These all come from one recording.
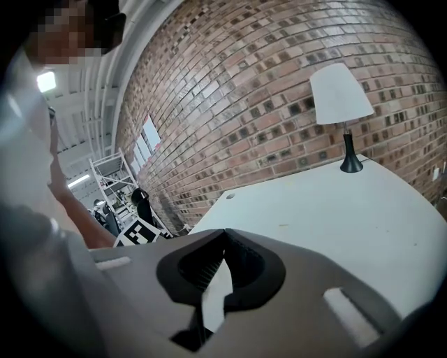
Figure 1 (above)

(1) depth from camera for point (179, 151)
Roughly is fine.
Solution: 31in.
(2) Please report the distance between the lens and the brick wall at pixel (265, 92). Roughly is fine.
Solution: 15in.
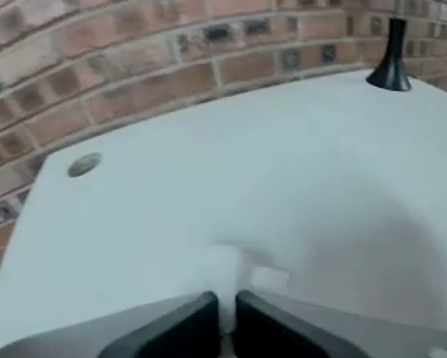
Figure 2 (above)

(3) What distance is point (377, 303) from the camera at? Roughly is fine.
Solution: 5in.
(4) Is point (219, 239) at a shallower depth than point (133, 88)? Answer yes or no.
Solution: Yes.
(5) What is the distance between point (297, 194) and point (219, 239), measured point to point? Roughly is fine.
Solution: 3in.
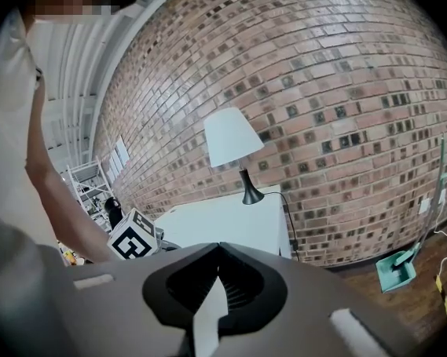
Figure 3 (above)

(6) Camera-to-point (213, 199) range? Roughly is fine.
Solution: 27in.
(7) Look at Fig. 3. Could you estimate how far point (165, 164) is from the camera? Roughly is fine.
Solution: 32in.
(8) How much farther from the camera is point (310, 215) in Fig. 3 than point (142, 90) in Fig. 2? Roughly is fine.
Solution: 6in.
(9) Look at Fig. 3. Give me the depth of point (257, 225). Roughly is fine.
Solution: 13in.
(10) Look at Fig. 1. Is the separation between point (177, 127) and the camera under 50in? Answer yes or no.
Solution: Yes.
